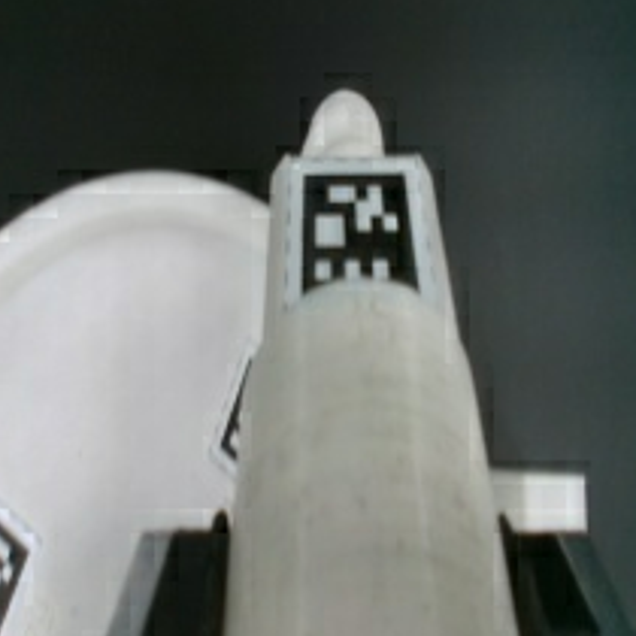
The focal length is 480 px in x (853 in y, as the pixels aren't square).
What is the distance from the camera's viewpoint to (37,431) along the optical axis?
15.7cm

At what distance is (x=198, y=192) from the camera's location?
0.17 metres

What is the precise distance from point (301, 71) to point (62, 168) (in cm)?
8.7

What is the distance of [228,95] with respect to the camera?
178 mm

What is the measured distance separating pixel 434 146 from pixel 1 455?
0.16 m

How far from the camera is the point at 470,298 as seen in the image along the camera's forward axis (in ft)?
0.60

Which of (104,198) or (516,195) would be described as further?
(516,195)

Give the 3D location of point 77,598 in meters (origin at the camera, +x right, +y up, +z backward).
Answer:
(-0.075, -0.049, -0.153)

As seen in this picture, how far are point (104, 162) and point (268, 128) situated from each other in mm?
58

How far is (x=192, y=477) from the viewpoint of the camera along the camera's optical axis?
0.526ft

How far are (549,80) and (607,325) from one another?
0.199 feet

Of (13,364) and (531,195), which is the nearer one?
(13,364)

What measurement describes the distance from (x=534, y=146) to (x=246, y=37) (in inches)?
4.60

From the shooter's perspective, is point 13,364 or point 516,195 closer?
point 13,364

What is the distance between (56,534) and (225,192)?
82 millimetres

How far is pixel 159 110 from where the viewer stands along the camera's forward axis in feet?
0.57

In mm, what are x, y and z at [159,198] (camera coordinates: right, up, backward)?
(-54, 23, -164)

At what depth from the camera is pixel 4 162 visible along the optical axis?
0.17 meters

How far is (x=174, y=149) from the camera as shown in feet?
0.57

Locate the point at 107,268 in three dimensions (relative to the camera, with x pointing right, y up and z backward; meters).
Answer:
(-0.071, 0.010, -0.164)

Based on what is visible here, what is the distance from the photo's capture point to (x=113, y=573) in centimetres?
15.5
